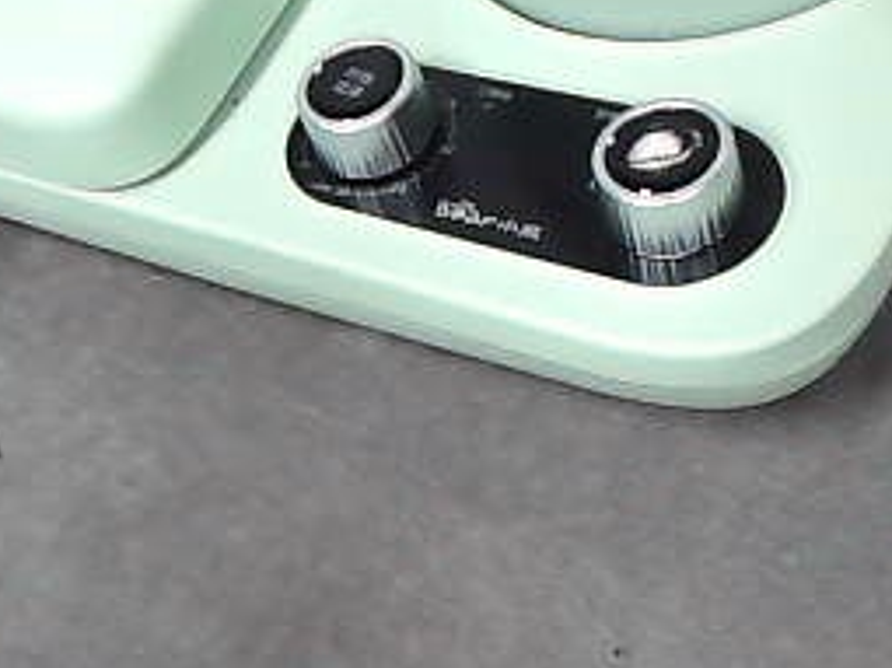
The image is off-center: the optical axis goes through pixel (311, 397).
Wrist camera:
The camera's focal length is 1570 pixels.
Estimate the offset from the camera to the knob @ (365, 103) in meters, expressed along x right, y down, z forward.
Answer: (0.014, -0.076, 0.407)
